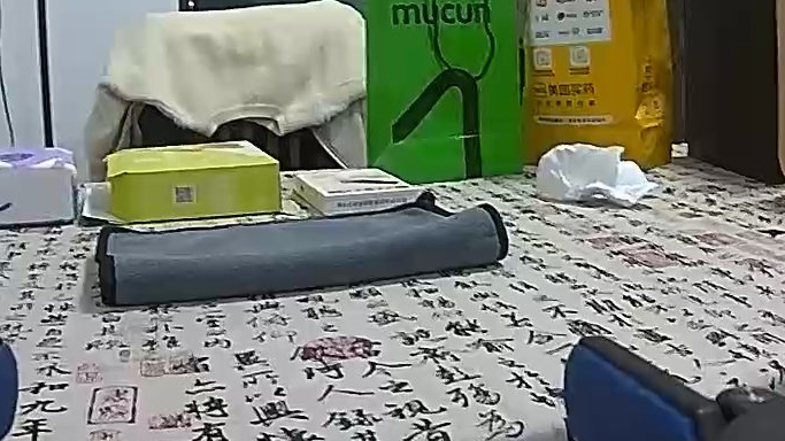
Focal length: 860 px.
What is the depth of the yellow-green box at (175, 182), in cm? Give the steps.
Actual span ≈ 16.9 cm
Edges: (109, 187), (278, 176)
Apparent span = √((278 - 109)² + (187 - 176)²) = 169 px
Depth = focal length × actual span / apparent span = 860 × 16.9 / 169 = 86.0 cm
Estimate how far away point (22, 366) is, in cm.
45.3
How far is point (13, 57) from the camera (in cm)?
212.4
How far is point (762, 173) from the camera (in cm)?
88.2
